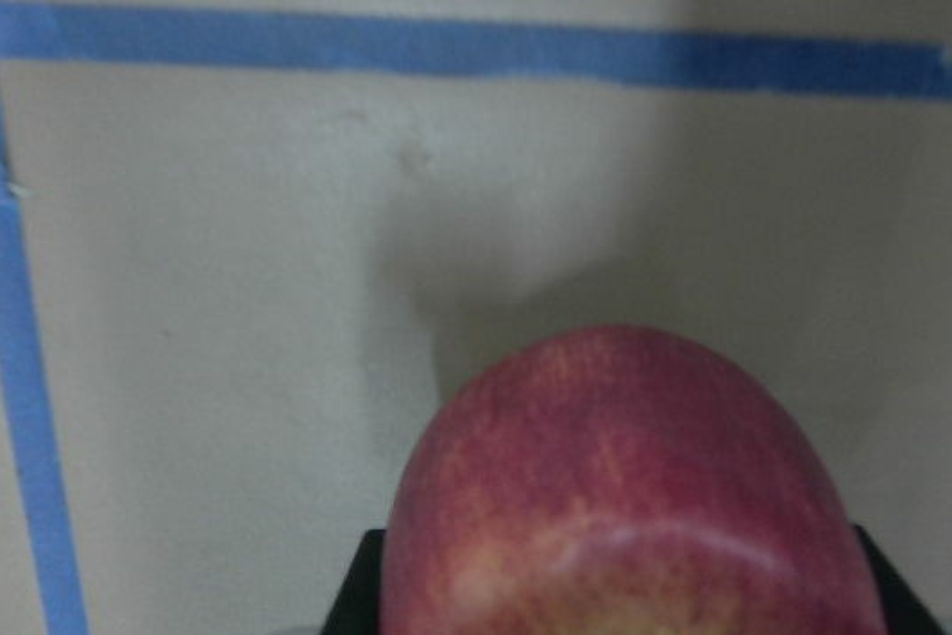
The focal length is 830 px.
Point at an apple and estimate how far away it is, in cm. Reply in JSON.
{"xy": [614, 517], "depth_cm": 11.3}
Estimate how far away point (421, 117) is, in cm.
14.4
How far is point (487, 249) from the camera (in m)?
0.153
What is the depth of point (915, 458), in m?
0.168
